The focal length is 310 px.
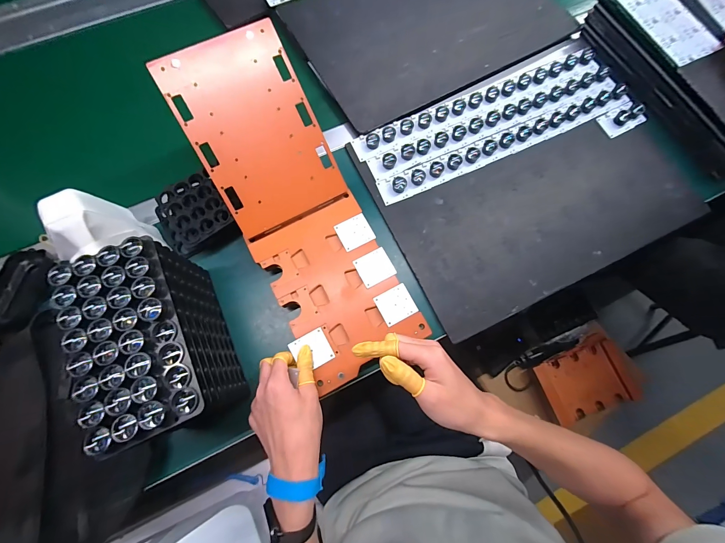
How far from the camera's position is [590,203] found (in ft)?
1.629

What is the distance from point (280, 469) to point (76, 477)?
0.272 metres

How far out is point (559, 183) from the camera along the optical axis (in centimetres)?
50.5

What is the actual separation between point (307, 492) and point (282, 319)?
0.214 meters

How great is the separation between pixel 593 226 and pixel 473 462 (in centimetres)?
42.4

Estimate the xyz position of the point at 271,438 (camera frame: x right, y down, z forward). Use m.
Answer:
(-0.099, 0.183, 0.338)

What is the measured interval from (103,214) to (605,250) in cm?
70.6

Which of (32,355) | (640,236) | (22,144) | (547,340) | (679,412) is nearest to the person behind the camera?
(32,355)

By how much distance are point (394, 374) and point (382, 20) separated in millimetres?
631

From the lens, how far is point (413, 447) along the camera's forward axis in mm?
543

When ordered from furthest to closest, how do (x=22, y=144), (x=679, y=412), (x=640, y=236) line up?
1. (x=679, y=412)
2. (x=22, y=144)
3. (x=640, y=236)

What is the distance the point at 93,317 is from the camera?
11.66 inches

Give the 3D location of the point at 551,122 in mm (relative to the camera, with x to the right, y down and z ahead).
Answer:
(319, -251, 521)

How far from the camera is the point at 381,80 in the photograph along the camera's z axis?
0.545 m

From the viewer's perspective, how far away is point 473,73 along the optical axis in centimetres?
54.0

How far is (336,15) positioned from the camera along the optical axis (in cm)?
57.0

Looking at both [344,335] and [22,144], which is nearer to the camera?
[344,335]

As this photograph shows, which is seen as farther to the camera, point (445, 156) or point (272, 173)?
point (445, 156)

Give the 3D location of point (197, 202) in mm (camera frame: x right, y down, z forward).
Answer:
(-237, -99, 444)

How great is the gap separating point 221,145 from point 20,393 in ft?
1.287

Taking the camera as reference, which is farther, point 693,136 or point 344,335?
point 693,136

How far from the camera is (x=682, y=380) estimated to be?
1.082 meters

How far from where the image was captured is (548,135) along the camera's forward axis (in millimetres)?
522
